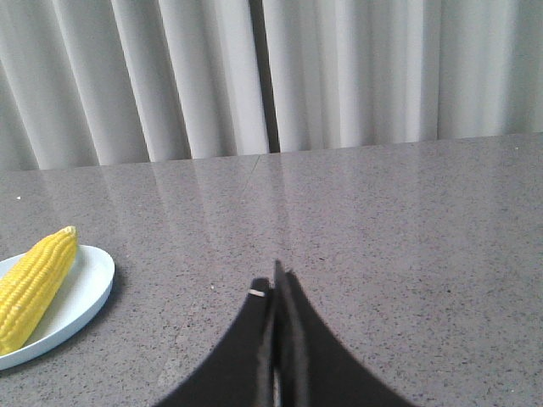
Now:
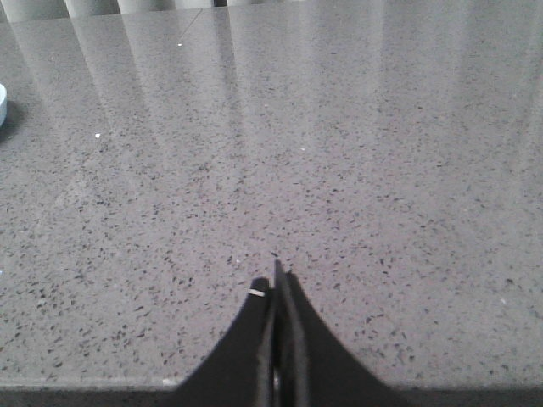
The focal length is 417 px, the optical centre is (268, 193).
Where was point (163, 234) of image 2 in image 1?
out of view
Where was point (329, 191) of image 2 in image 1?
hidden
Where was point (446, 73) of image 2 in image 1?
[473, 246]
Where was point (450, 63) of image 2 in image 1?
[477, 233]
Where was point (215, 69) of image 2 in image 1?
[273, 231]
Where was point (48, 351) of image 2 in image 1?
out of view
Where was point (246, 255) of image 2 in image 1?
out of view
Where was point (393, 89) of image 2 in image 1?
[426, 263]
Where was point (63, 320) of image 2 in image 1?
out of view
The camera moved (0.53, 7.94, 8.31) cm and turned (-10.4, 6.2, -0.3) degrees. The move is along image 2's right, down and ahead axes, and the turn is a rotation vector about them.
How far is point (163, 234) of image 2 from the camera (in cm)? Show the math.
Match in image 1: out of view, so can't triangulate
Depth by eye ≈ 21.8 cm
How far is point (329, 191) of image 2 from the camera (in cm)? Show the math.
Match in image 1: hidden, so can't triangulate
Depth by eye ≈ 23.8 cm
